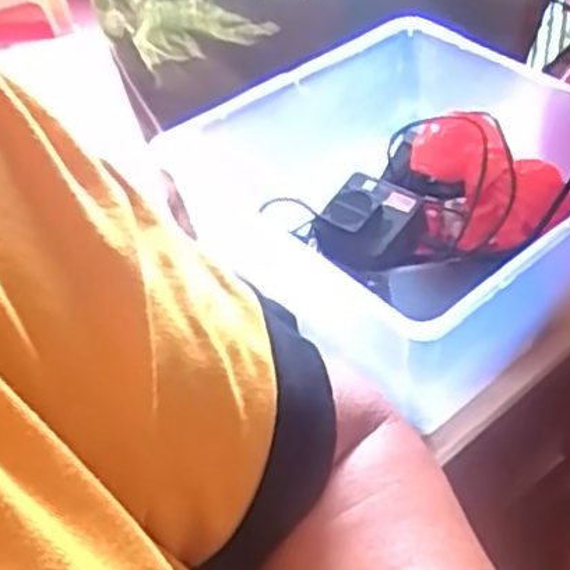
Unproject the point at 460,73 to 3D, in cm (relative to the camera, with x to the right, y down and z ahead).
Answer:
(16.1, -19.4, 76.8)

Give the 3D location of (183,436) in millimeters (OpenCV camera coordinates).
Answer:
(-25, 39, 222)

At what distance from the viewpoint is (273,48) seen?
116.1cm

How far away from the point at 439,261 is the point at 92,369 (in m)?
0.539

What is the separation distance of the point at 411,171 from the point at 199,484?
1.969 feet

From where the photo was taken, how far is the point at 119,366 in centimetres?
20.8

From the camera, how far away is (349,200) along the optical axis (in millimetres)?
732

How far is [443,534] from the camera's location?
0.867 ft

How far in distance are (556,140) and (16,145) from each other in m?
0.603

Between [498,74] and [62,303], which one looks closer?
[62,303]

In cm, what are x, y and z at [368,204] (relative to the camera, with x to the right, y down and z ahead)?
(7.2, -6.9, 72.5)

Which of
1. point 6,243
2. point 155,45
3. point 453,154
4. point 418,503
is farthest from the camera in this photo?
point 155,45

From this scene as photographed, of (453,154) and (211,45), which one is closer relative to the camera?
(453,154)

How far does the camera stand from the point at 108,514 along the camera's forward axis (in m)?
0.192

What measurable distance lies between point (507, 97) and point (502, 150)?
0.061 metres

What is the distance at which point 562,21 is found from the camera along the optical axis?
158.9 cm

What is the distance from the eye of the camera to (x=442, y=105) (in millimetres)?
791

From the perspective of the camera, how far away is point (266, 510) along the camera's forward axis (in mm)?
273

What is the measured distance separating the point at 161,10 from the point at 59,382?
0.940 meters

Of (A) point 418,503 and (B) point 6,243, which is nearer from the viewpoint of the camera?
(B) point 6,243

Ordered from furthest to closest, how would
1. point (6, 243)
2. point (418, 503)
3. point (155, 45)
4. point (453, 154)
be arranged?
point (155, 45)
point (453, 154)
point (418, 503)
point (6, 243)

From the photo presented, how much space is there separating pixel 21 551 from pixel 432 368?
0.394m

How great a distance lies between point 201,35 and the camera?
1122 millimetres
